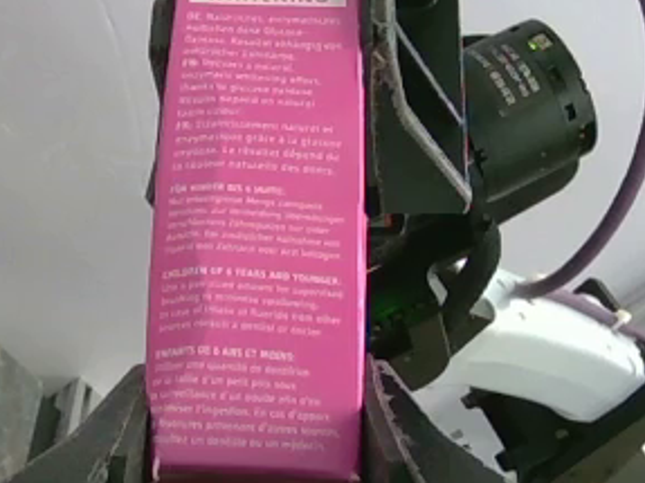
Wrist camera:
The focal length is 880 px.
**Question:** farther from camera: the surface at column 82, row 254 or the surface at column 371, row 48?
**Answer:** surface at column 82, row 254

**Question:** Check whether the distance from the camera to the pink carton at pixel column 270, row 133 exceeds 11 inches.
**Answer:** no

**Question:** What's the camera depth reading for the surface at column 293, row 140? (in inches) Just the number.
**Answer:** 5.4

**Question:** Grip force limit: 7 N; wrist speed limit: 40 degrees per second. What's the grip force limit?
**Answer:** The grip force limit is 7 N.

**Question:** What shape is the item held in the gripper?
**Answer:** It is a long, rectangular box shape.

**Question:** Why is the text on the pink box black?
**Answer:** The text on the pink box is actually white or pale, not black.

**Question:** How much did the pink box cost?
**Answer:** I can't tell its cost from the photo.

